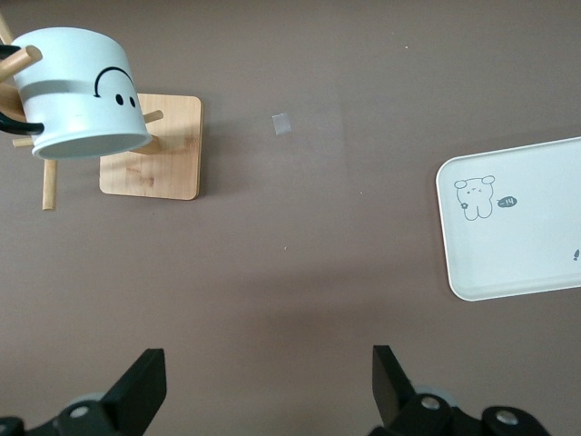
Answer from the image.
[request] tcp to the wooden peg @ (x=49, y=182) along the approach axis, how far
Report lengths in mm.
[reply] 168 millimeters
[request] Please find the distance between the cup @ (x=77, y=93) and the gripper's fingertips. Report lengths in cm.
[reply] 24.9 centimeters
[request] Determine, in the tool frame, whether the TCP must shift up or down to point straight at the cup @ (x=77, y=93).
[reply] up
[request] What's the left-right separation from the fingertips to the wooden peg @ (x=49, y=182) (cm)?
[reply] 21.7 centimeters to the left
